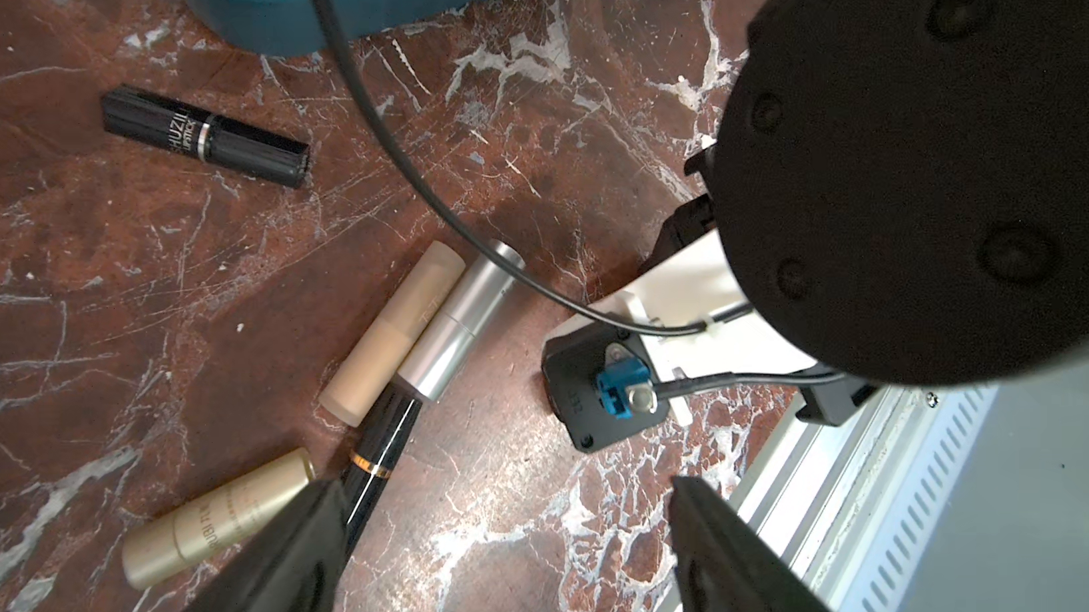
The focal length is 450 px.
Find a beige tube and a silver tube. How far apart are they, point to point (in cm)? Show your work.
Beige tube: at (376, 357), depth: about 19.4 cm
Silver tube: at (438, 354), depth: about 19.9 cm
Difference in the image plane: about 2.6 cm
Depth difference = 19.9 - 19.4 = 0.5 cm
Total distance = sqrt(difference in the image plane^2 + depth difference^2) = sqrt(2.6^2 + 0.5^2) = 2.6 cm
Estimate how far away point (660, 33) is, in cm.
29.1
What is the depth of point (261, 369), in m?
0.20
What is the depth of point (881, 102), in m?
0.06
